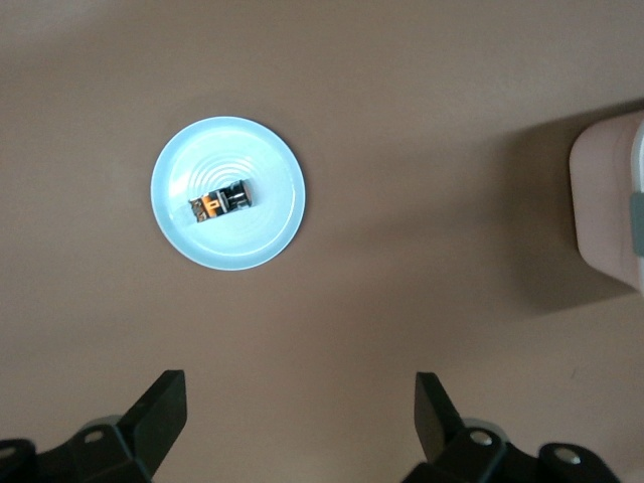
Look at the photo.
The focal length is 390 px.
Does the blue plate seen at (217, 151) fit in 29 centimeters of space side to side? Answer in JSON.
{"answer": true}

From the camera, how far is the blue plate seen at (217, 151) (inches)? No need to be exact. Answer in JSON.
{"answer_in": 19}

